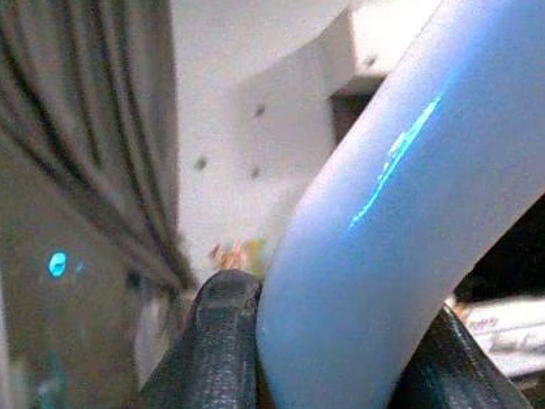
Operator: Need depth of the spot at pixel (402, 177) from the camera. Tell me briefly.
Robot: In camera coordinates, the spot at pixel (402, 177) has a depth of 6.3 centimetres.
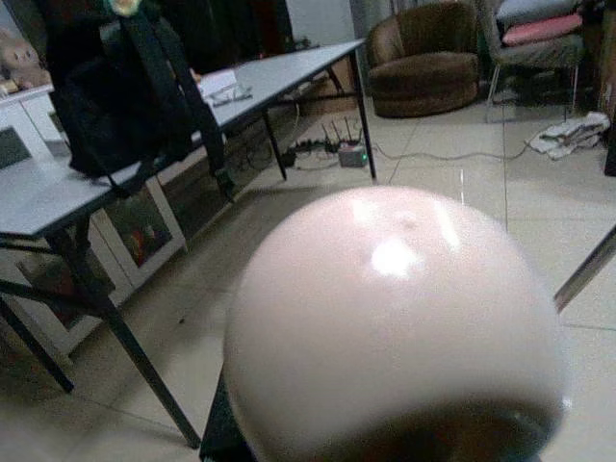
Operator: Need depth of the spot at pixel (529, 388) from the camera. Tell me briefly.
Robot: In camera coordinates, the spot at pixel (529, 388) has a depth of 6.5 centimetres.
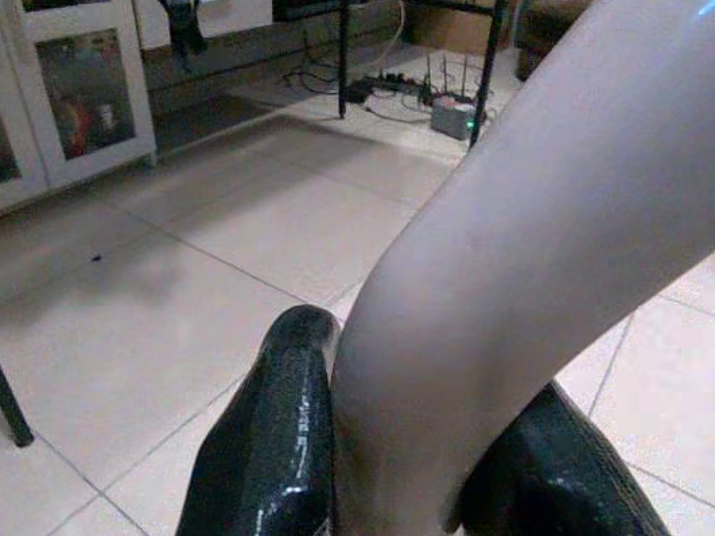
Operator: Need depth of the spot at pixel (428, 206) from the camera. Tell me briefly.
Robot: In camera coordinates, the spot at pixel (428, 206) has a depth of 6.4 centimetres.
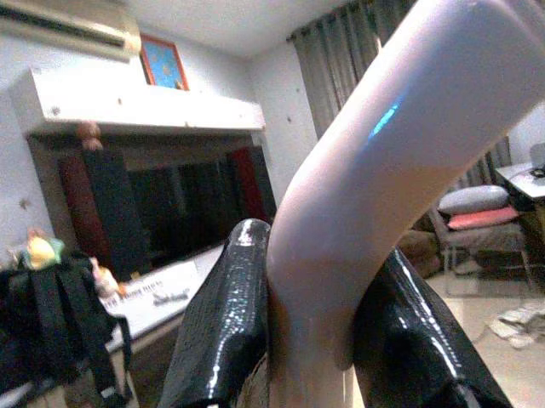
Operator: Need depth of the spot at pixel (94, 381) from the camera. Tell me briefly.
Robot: In camera coordinates, the spot at pixel (94, 381) has a depth of 75.6 centimetres.
